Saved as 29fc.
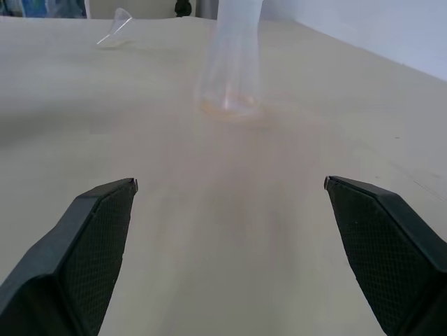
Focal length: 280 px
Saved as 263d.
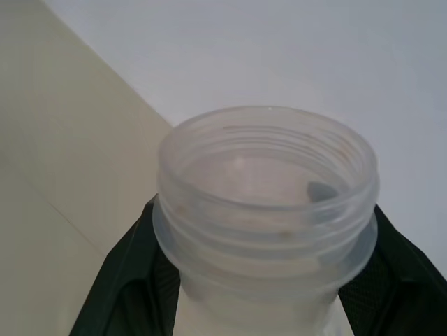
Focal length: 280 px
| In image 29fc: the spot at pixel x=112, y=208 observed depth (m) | 0.079 |
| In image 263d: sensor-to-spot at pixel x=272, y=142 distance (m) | 0.084 |
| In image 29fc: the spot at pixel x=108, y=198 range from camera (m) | 0.077 |
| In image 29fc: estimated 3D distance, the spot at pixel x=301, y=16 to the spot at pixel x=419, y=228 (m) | 0.959 |
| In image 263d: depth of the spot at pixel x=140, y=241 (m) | 0.065 |
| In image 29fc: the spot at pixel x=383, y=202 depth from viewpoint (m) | 0.071 |
